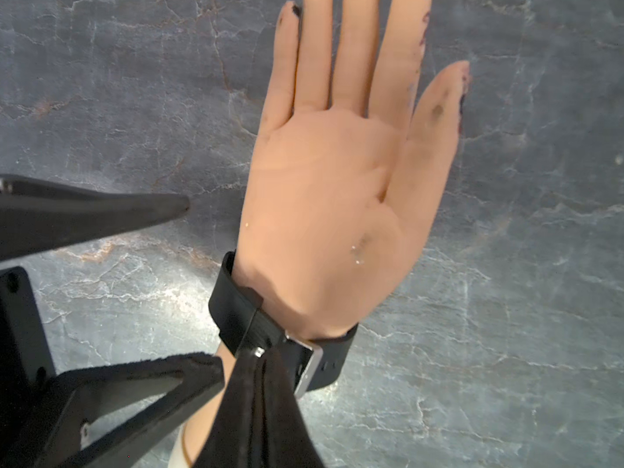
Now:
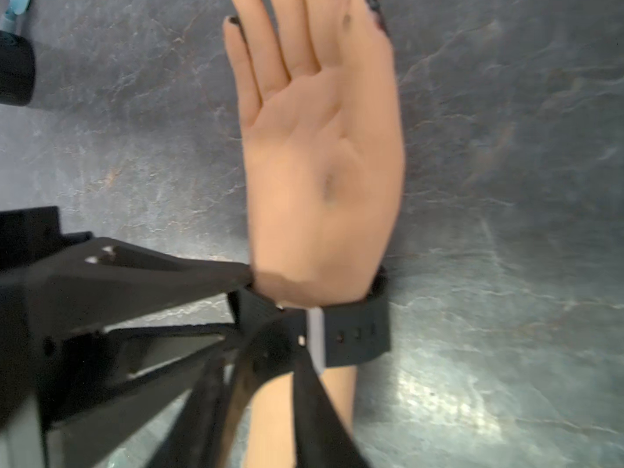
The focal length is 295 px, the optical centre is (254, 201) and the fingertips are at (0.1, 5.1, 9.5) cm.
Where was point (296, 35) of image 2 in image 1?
[357, 67]
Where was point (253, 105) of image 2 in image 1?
[283, 109]
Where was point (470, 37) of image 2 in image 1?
[503, 138]
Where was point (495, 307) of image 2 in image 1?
[454, 350]
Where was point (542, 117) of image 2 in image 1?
[530, 221]
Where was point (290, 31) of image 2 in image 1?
[352, 59]
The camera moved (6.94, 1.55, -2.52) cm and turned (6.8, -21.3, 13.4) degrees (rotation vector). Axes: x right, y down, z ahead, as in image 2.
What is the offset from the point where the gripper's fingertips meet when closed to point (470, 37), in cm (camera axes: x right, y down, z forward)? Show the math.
In image 1: (503, 138)
Lens distortion: small
Without the rotation = (503, 138) rotated by (-6.8, 21.3, -13.4) degrees = (737, 49)
Parallax in x = 737 - 470 = 267 px
Pixels from centre = 737 - 254 = 483 px
Depth = (focal length * move right - pixels from centre * move ahead) / parallax = (295 * 6.94 - 483 * (-2.52)) / 267 = (2047.3 - (-1217.16)) / 267 = 3264.46 / 267 = 12.2 cm
Right of the camera ~ 8.9 cm
Down from the camera ~ -6.3 cm
From the fingertips = (right, down, depth) - fingertips = (8.9, -6.3, 12.2) - (0.1, 5.1, 9.5) = (8.8, -11.4, 2.7) cm
Between the fingers? no
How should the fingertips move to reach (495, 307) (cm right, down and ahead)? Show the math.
In image 1: (454, 350)
Lens distortion: small
Without the rotation = (454, 350) rotated by (-6.8, 21.3, -13.4) degrees = (780, 390)
Parallax in x = 780 - 495 = 285 px
Pixels from centre = 780 - 254 = 526 px
Depth = (focal length * move right - pixels from centre * move ahead) / parallax = (295 * 6.94 - 526 * (-2.52)) / 285 = (2047.3 - (-1325.52)) / 285 = 3372.82 / 285 = 11.8 cm
Right of the camera ~ 9.6 cm
Down from the camera ~ 4.0 cm
From the fingertips = (right, down, depth) - fingertips = (9.6, 4.0, 11.8) - (0.1, 5.1, 9.5) = (9.5, -1.1, 2.3) cm
Between the fingers? no
